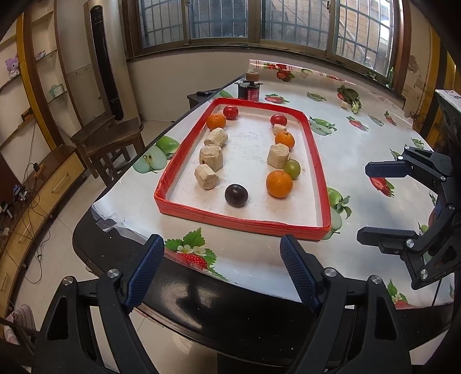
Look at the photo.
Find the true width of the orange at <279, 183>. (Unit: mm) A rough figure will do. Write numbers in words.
thirty-four millimetres

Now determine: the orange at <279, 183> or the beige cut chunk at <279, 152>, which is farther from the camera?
the beige cut chunk

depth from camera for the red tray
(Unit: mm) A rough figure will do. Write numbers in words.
one hundred seventy-one millimetres

